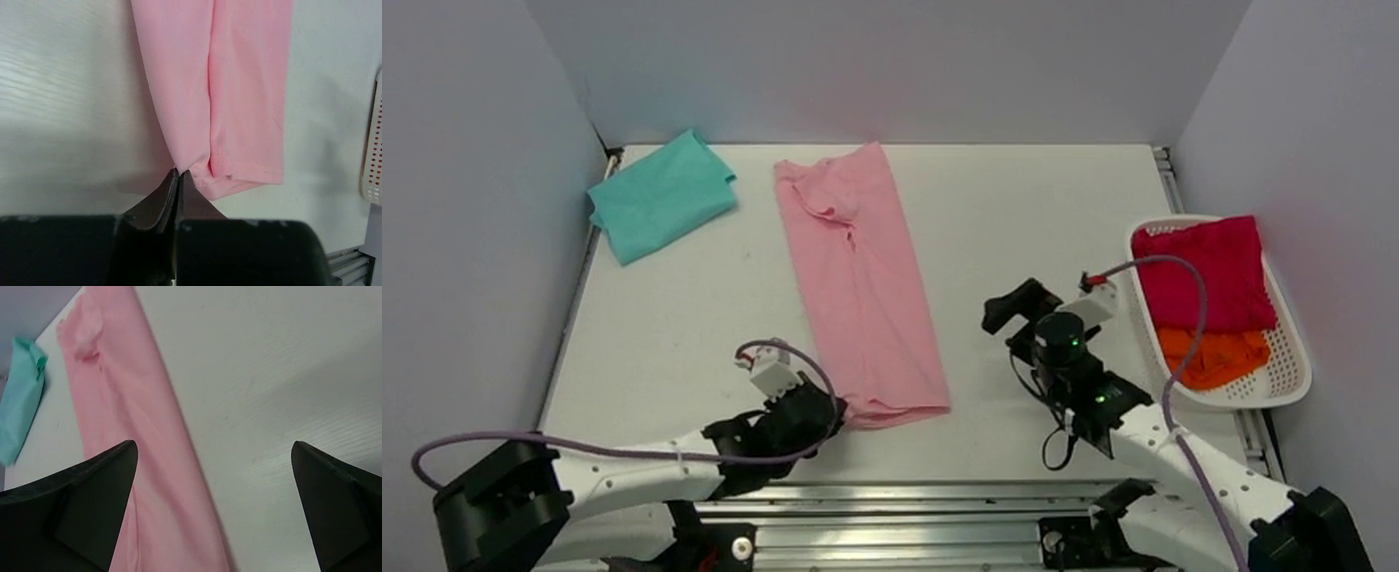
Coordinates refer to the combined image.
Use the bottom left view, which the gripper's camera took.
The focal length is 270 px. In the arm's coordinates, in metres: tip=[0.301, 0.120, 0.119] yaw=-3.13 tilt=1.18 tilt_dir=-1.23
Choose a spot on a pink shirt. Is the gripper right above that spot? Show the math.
Pink shirt: at (128, 417)
Spot straight below the gripper: (290, 449)
Gap right in the picture ≈ -0.247 m
Gap up in the picture ≈ 0.055 m
Picture right, in the arm's axes = (cos(yaw), sin(yaw)) = (cos(-3.13), sin(-3.13)) = (-1.000, -0.012)
Picture up, in the arm's axes = (-sin(yaw), cos(yaw)) = (0.012, -1.000)
Move = gap right × picture right + gap up × picture up = -0.247 × (-1.000, -0.012) + 0.055 × (0.012, -1.000) = (0.248, -0.052) m
Goal = tip + move = (0.301, 0.120) + (0.248, -0.052) = (0.549, 0.068) m
Length of the move = √(0.248² + (-0.052)²) = 0.253 m
Lined up (within 0.02 m)? 0.253 ≥ 0.02, so no
